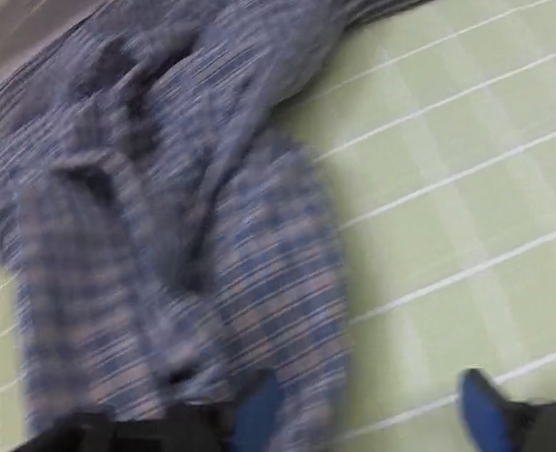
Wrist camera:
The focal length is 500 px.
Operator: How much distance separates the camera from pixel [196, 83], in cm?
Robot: 29.3
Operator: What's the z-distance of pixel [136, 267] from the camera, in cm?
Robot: 25.5
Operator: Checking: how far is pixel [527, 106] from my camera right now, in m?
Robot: 0.219
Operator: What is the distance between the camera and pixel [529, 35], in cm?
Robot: 23.8
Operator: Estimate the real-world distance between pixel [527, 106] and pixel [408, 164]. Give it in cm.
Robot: 6.7
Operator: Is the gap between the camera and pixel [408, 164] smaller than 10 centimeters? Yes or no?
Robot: no
